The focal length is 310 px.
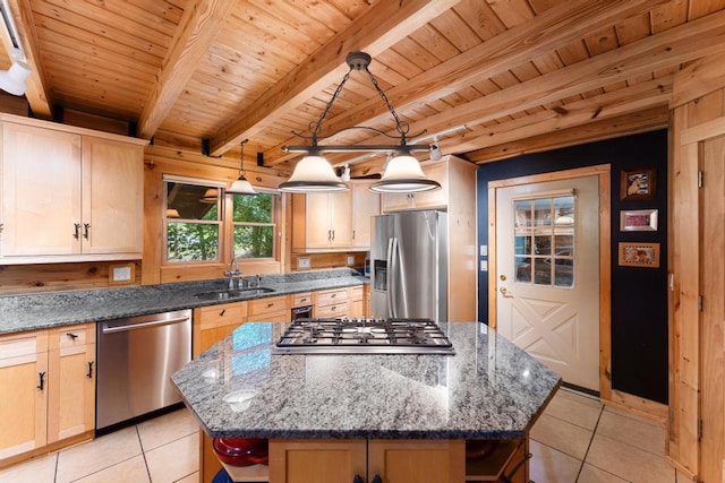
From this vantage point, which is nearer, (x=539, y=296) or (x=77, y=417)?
(x=77, y=417)

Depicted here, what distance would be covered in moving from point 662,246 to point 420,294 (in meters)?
2.02

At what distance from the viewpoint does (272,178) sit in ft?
12.6

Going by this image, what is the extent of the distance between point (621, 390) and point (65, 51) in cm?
471

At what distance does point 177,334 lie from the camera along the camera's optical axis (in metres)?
2.56

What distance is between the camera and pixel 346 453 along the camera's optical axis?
3.26ft

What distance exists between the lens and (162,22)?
5.18 feet

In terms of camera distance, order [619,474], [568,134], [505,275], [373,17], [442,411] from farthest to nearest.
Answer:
[505,275], [568,134], [619,474], [373,17], [442,411]

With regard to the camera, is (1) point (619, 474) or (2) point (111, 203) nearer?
(1) point (619, 474)

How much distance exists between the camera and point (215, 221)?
134 inches

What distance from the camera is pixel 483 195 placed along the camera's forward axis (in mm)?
3623

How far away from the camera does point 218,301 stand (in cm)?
279

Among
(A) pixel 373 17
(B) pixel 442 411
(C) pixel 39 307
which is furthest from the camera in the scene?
(C) pixel 39 307

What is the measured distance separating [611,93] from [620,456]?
8.26 ft

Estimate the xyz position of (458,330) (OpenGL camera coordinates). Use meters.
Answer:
(0.59, -0.55, -1.92)

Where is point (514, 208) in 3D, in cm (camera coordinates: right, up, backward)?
(165, 35, -338)

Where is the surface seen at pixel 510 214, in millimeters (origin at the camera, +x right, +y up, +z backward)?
(1609, 296, -3406)

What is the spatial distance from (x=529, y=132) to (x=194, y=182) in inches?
129

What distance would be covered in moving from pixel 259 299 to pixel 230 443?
2.05 meters

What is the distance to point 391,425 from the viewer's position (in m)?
0.94

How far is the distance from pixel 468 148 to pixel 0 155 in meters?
3.63

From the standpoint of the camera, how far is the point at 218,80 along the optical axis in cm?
211
